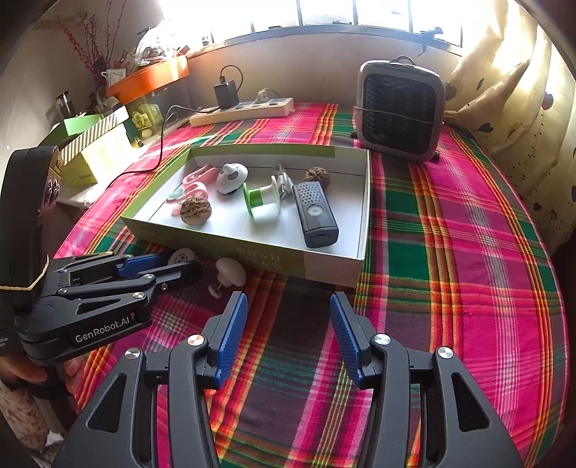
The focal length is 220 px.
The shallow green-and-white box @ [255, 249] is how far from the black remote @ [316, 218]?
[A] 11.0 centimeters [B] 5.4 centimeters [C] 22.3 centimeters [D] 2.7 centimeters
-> [B] 5.4 centimeters
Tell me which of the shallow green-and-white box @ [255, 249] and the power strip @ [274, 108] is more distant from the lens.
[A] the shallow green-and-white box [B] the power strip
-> [B] the power strip
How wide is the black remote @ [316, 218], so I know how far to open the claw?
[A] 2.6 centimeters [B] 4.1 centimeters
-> [A] 2.6 centimeters
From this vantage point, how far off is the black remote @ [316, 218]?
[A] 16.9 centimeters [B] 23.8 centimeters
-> [A] 16.9 centimeters
